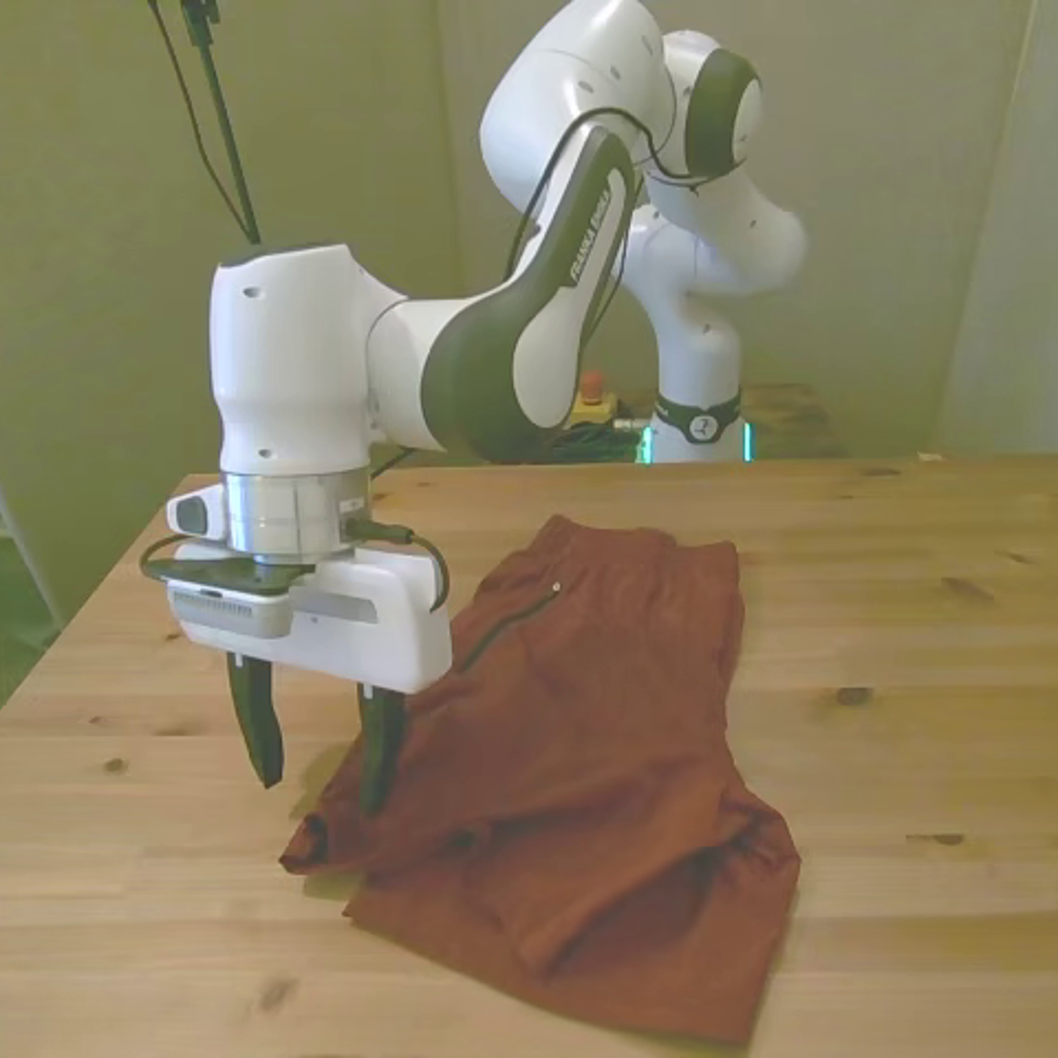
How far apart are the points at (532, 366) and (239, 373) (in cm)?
16.0
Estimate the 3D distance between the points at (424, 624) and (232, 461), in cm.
14.2
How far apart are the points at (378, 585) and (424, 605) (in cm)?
2.8
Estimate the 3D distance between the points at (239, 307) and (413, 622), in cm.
19.5
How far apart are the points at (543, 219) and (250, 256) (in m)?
0.183
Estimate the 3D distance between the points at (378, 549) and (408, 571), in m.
0.027
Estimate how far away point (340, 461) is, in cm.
49.3
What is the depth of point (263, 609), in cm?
53.4
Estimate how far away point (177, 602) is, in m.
0.567
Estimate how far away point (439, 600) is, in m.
0.505
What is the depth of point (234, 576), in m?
0.544
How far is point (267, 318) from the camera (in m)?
0.458
